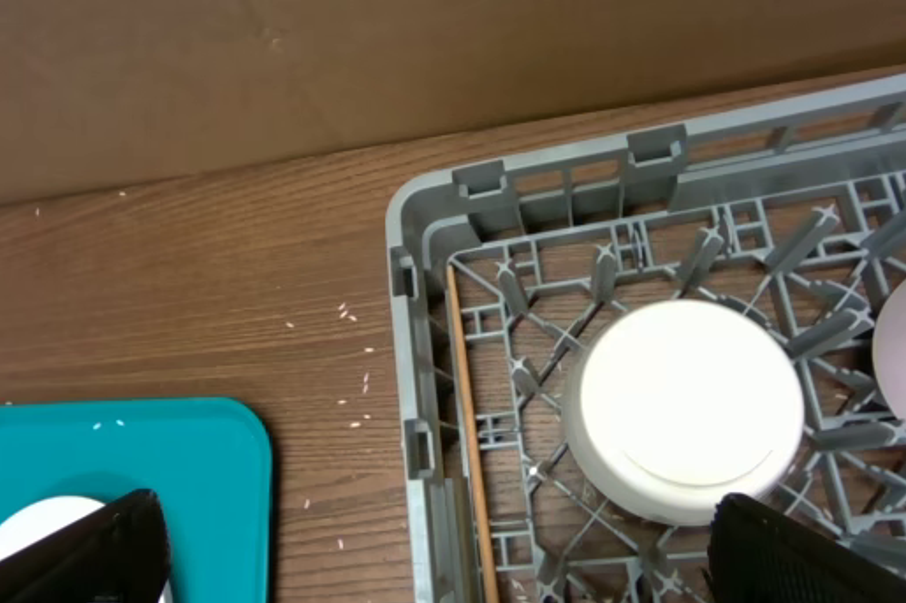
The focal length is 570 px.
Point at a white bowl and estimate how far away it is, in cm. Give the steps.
Location: (681, 398)
Endpoints: (580, 463), (786, 357)
Apparent size = √((786 - 580)² + (463 - 357)²) = 232 px
Physical size ≈ 10.8 cm
Depth = focal length × physical size / apparent size = 570 × 10.8 / 232 = 26.5 cm
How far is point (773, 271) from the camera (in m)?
0.34
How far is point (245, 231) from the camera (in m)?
0.47
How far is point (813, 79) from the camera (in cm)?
38.7
